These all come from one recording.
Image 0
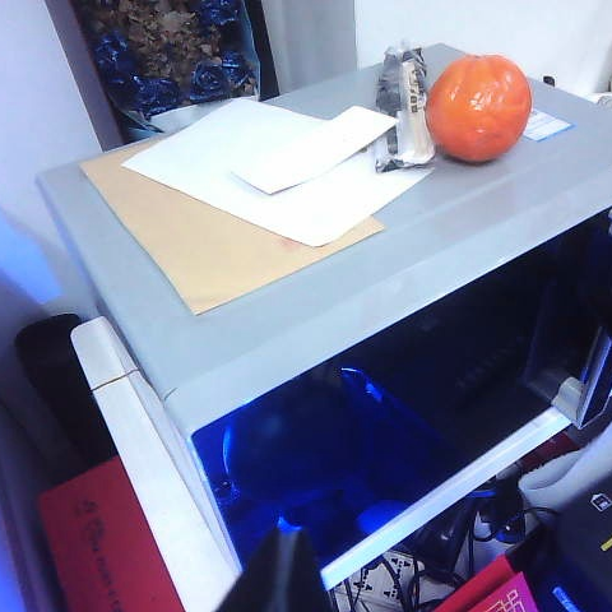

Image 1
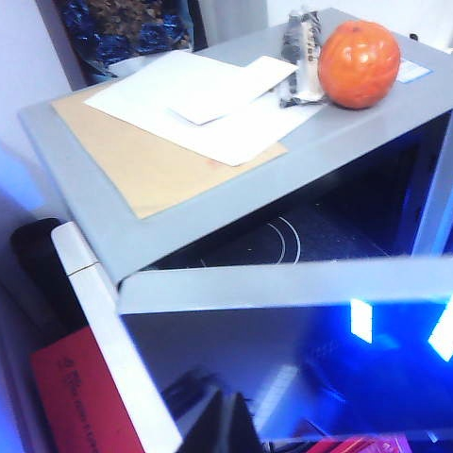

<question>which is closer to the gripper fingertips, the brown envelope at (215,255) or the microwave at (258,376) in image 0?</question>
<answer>The microwave.</answer>
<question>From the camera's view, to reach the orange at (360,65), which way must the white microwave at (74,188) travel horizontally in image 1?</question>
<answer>Right.</answer>
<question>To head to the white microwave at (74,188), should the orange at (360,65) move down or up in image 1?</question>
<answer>Down.</answer>
